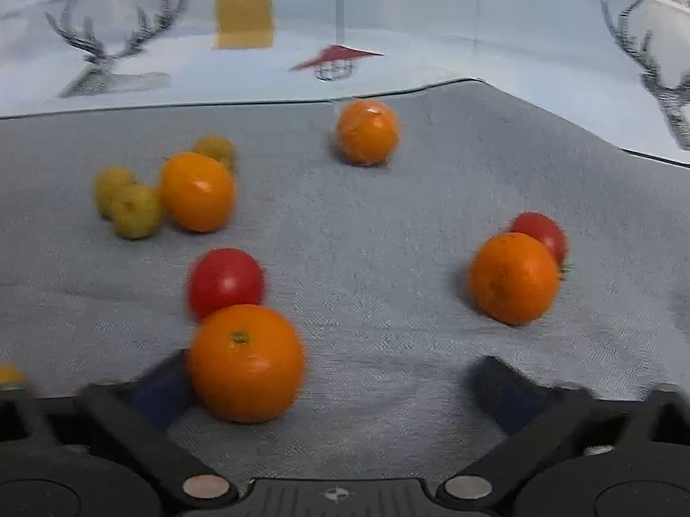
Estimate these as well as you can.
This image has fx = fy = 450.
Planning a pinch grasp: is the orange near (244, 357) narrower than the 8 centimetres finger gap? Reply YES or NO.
YES
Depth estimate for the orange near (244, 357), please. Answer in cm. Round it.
about 12 centimetres
